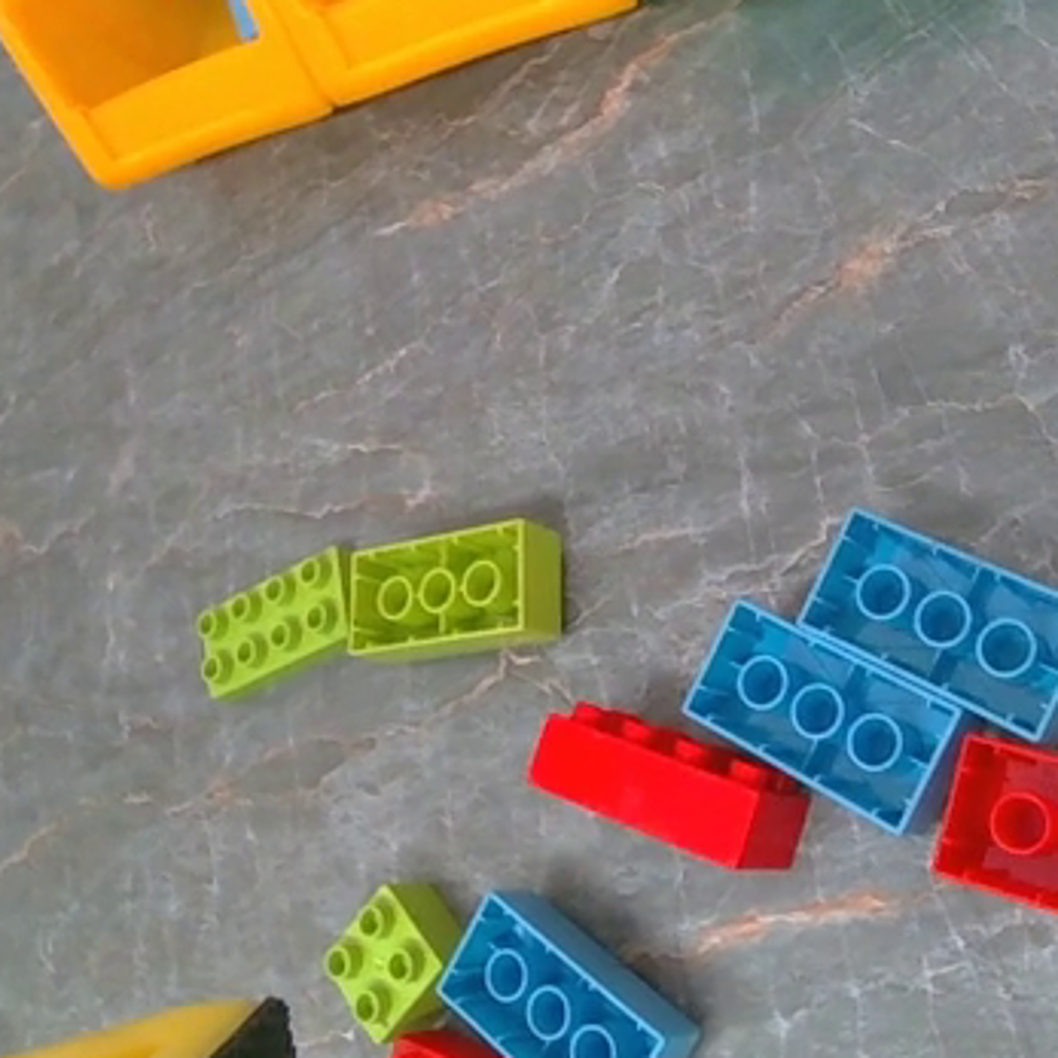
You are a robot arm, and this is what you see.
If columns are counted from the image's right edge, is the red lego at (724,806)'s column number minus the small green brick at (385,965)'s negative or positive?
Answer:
negative
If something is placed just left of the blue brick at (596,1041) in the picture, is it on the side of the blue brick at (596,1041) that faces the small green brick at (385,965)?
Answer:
yes
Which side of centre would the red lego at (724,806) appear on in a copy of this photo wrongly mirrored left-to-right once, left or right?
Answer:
left
